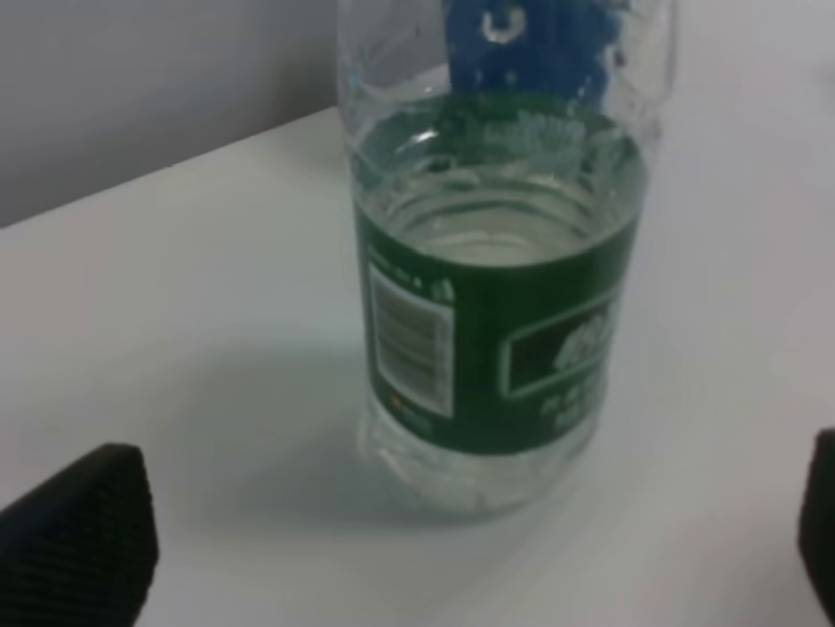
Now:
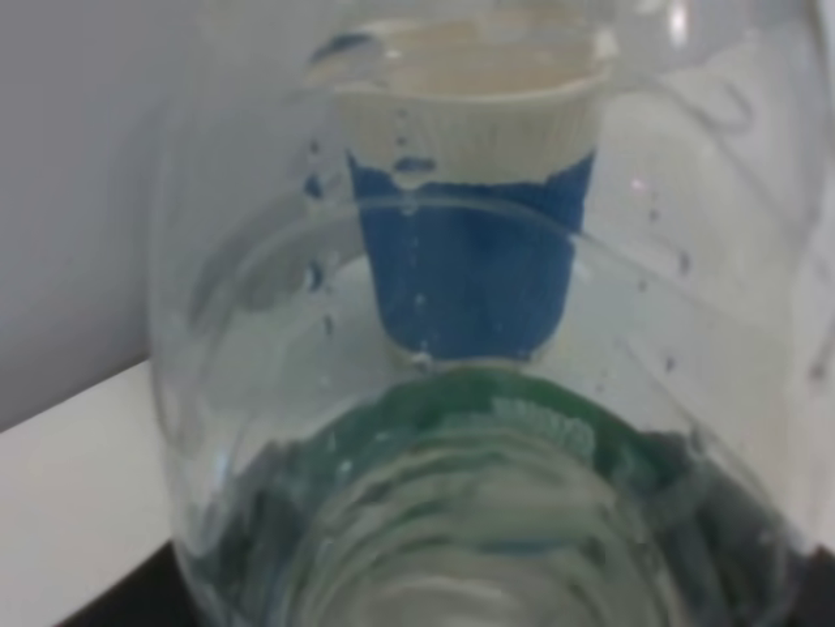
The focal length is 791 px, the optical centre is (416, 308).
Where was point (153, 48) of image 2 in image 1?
out of view
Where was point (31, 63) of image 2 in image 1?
out of view
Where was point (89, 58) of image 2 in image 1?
out of view
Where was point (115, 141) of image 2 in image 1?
out of view
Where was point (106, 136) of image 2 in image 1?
out of view
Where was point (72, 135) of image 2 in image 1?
out of view
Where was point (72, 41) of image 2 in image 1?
out of view
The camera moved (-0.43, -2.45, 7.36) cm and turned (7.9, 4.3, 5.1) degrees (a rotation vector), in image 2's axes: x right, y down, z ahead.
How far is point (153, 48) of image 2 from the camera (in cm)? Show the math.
Same point in image 1: out of view, so can't triangulate
Depth by eye ≈ 28.7 cm
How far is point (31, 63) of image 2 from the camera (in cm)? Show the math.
Same point in image 1: out of view, so can't triangulate
Depth by eye ≈ 25.6 cm
